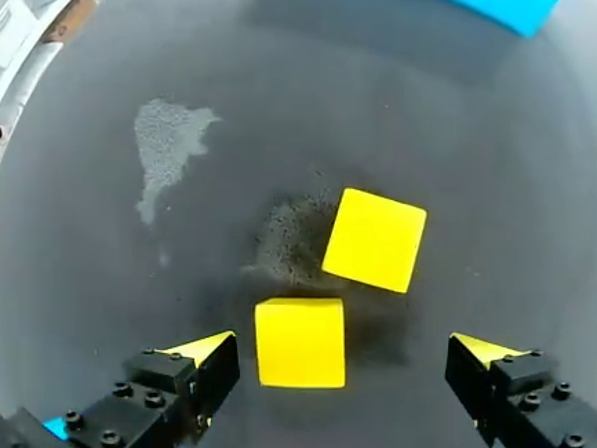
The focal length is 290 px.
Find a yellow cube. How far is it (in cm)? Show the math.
Position in the image: (378, 232)
Endpoints: (334, 228), (417, 252)
Apparent size = √((417 - 334)² + (252 - 228)²) = 86 px
True size ≈ 3.0 cm
Distance = focal length · true size / apparent size = 290 · 3.0 / 86 = 10.1 cm
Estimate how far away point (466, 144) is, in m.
0.137
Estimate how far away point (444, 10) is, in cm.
15.4
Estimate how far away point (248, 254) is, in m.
0.125
